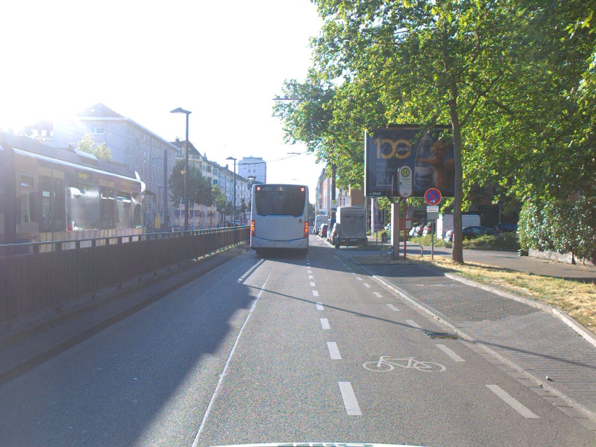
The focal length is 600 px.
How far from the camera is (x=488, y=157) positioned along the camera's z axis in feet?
80.1

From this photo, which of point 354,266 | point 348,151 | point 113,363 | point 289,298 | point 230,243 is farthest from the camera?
point 348,151

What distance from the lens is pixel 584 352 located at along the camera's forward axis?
7118 mm

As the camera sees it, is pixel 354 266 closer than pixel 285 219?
Yes

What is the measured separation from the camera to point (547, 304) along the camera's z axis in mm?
10581

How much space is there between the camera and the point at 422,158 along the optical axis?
2479 cm

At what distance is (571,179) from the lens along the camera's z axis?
1894 cm

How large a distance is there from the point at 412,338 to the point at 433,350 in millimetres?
751

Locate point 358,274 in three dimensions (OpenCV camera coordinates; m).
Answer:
(1.89, 1.51, 18.70)

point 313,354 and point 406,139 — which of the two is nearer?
point 313,354

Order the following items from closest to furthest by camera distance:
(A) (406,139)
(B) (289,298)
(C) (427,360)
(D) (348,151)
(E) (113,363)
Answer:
(E) (113,363) < (C) (427,360) < (B) (289,298) < (A) (406,139) < (D) (348,151)

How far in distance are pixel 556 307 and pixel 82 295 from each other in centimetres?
766

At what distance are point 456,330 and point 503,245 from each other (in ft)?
92.5

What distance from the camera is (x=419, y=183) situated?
2480 centimetres

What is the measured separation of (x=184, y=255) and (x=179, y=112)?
435cm

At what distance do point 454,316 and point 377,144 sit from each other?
15.5m

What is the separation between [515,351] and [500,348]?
0.20 m

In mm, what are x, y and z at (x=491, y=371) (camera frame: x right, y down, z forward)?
(2055, 1502, 6412)

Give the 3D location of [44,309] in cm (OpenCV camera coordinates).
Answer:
(-322, 104, 762)

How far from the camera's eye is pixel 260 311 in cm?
1035

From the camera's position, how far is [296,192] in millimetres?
25495

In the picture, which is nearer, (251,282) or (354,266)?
(251,282)

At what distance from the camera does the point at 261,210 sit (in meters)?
25.5
